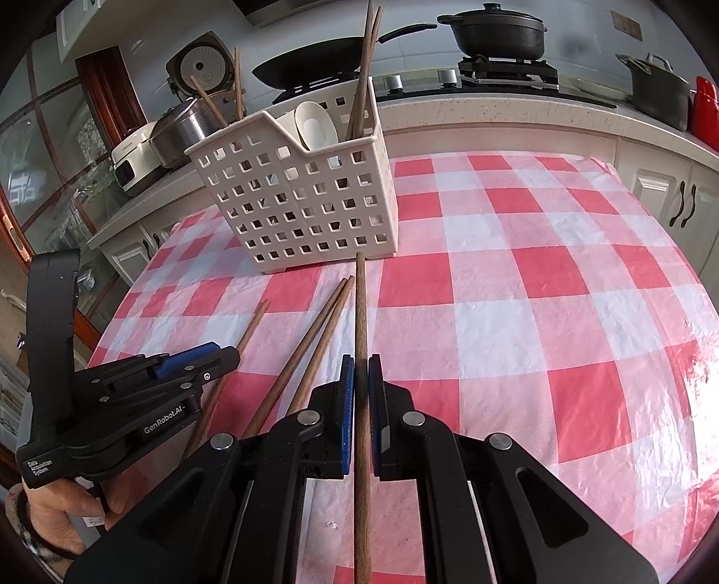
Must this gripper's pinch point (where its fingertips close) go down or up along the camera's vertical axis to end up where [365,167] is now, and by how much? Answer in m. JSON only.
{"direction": "up", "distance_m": 0.125}

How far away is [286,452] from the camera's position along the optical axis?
0.063 metres

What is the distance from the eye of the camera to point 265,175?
0.185 metres

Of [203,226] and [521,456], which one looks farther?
[203,226]

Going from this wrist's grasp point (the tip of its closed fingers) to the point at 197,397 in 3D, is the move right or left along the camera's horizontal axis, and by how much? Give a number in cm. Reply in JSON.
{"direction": "left", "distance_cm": 8.5}

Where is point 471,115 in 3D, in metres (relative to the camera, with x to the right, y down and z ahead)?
(0.158, -0.259, 0.312)

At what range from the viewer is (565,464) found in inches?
3.77

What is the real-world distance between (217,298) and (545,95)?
0.585m

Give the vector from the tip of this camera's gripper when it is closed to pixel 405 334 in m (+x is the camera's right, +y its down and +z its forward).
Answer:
(0.028, -0.012, 0.053)

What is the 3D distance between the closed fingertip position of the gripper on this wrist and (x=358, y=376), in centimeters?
0.7

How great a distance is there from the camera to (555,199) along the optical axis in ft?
0.796

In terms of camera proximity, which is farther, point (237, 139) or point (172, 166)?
point (172, 166)

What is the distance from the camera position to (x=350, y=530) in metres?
0.104

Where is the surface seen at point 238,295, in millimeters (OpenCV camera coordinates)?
(-123, -1, 259)

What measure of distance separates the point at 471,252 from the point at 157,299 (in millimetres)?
387

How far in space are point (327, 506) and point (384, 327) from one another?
0.122 m

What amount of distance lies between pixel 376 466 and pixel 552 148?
0.492m

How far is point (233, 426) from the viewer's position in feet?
0.530

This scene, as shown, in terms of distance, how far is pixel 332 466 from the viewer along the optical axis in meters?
0.065

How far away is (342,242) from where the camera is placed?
0.232 metres

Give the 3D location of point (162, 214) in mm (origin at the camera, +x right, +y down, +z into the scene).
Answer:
(-493, -206, 539)

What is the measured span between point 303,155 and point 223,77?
0.941 m

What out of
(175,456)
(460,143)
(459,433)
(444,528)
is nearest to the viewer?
(444,528)

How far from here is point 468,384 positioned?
0.480ft

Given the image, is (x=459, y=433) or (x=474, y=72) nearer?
(x=459, y=433)

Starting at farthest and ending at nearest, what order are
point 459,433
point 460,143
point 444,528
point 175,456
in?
point 460,143, point 175,456, point 459,433, point 444,528

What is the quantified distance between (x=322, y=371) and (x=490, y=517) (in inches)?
5.56
